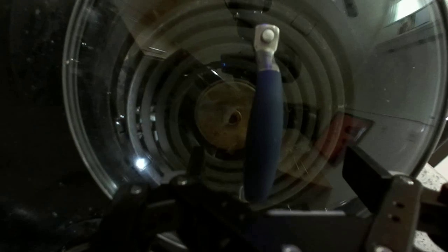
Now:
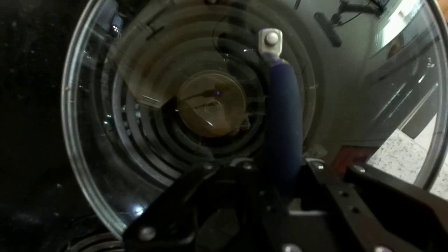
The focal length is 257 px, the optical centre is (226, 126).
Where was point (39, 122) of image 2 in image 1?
[49, 116]
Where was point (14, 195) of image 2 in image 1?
[14, 189]
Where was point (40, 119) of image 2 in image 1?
[51, 112]
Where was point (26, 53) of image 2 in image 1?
[45, 42]
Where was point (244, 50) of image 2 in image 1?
hidden
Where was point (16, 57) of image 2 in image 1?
[34, 45]
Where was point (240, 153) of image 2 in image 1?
hidden
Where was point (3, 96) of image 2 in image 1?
[16, 85]
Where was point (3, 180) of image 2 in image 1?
[5, 172]
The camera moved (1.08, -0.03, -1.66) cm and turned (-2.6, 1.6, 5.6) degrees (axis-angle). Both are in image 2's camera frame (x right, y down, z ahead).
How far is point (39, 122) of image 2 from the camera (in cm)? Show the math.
Match in image 1: (49, 116)
Lens distortion: small
Corrected for the turn = (49, 116) rotated by (2.6, -1.6, -5.6) degrees = (37, 122)
Parallax in x = 37 - 39 = -2 px, too small to triangulate
Depth by eye: about 23.7 cm
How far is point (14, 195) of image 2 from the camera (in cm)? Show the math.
Match in image 1: (14, 189)
Lens distortion: small
Corrected for the turn = (14, 189) rotated by (2.6, -1.6, -5.6) degrees = (11, 199)
Parallax in y = 199 - 195 = 4 px, too small to triangulate
Depth by eye: about 26.2 cm
